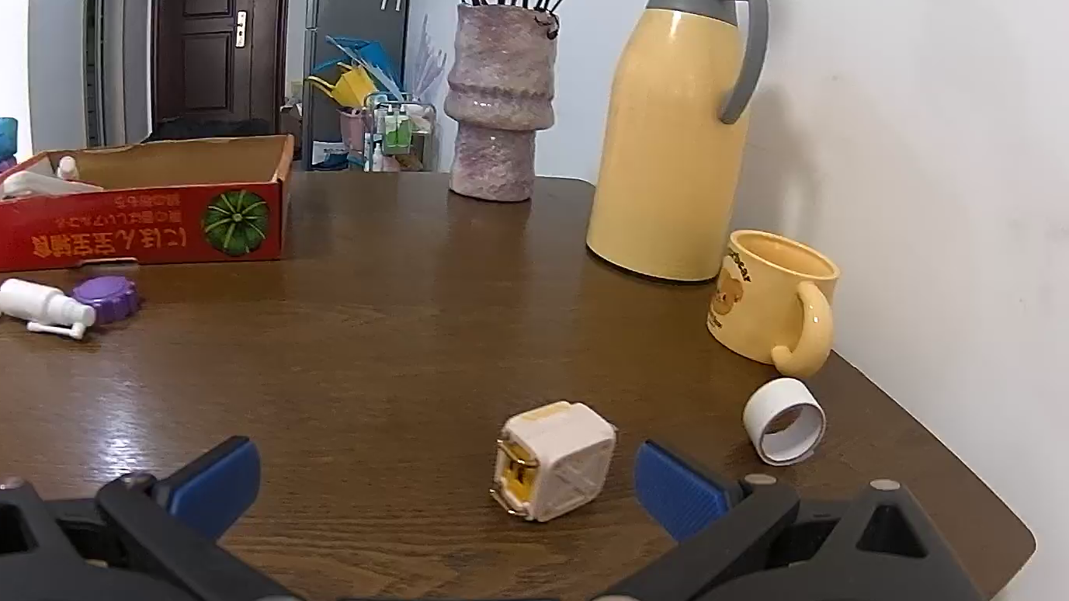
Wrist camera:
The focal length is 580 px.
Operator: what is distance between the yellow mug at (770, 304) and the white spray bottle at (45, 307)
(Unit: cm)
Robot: Around 52.0 centimetres.
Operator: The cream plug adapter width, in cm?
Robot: It's about 5.2 centimetres across.
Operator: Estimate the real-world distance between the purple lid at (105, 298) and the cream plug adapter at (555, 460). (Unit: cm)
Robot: roughly 32.8 centimetres
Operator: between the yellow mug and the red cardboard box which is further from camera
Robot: The red cardboard box is further away.
